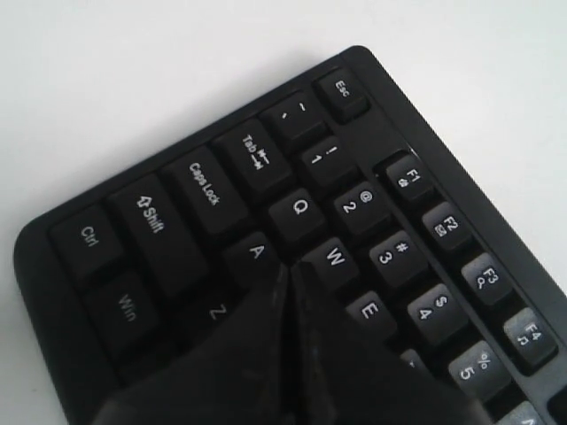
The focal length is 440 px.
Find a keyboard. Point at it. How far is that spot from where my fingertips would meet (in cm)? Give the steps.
Where the fingertips would meet: pixel (288, 317), depth ≈ 12.0 cm
Keyboard: pixel (328, 173), depth ≈ 14.3 cm
Forward = object depth − fingertip depth = 14.3 − 12.0 = 2.3 cm
Right of the fingertips ≈ 1.3 cm
Down from the fingertips ≈ -4.1 cm
Total distance = √(forward² + right² + down²) = √(2.3² + 1.3² + (-4.1)²) = 4.9 cm
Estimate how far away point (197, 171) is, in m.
0.141
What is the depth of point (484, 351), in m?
0.127
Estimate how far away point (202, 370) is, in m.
0.064
